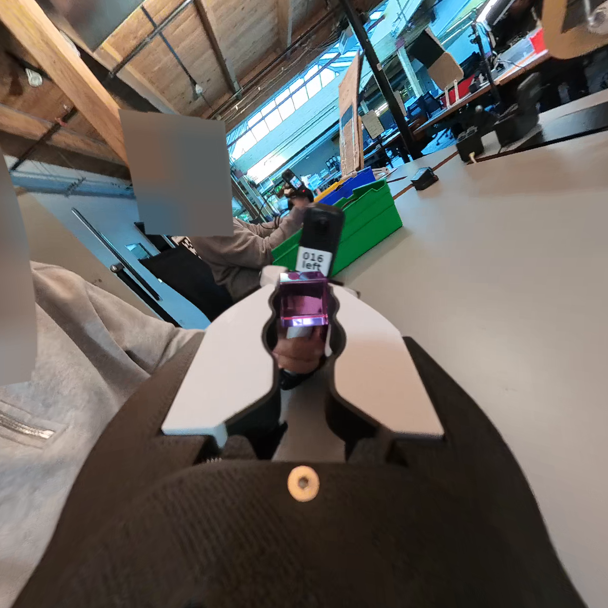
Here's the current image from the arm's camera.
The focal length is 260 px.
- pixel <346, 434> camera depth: 0.07 metres
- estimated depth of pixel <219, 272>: 1.22 metres
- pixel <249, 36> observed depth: 4.35 metres
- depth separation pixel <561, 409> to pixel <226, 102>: 4.81 metres
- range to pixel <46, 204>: 3.45 metres
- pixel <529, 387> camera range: 0.16 metres
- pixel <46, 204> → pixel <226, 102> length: 3.50 metres
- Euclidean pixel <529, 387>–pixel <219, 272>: 1.20 metres
